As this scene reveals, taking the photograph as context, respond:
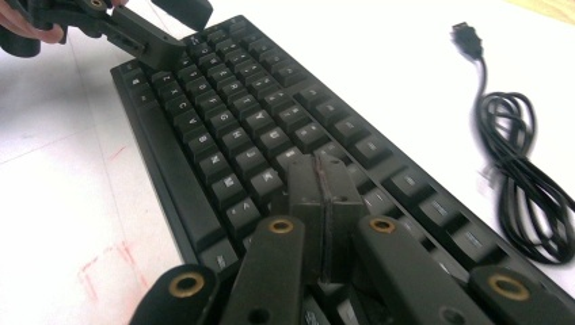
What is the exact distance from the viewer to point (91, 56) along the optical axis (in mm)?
285

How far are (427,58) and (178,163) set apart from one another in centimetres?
21.3

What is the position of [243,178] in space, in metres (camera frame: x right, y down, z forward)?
(-0.024, 0.009, 0.164)

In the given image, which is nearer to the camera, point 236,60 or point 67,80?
point 236,60

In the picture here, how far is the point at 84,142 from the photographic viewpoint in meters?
0.21

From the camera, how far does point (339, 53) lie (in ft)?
0.84

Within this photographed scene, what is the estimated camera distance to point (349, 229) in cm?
7.9

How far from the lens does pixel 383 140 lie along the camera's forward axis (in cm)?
16.9

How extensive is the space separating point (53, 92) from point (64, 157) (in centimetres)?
8.7

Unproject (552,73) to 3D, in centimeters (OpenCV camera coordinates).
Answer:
(20.3, -6.8, 22.4)

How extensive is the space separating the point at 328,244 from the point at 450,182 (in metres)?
0.13

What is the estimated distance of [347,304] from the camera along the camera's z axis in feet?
0.39

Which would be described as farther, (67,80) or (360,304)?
(67,80)

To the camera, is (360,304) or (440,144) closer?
(360,304)

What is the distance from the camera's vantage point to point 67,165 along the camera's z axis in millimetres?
203

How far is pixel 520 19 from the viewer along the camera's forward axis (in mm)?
270

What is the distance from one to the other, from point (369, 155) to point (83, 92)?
24.4cm

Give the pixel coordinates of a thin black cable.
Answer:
[521,197]
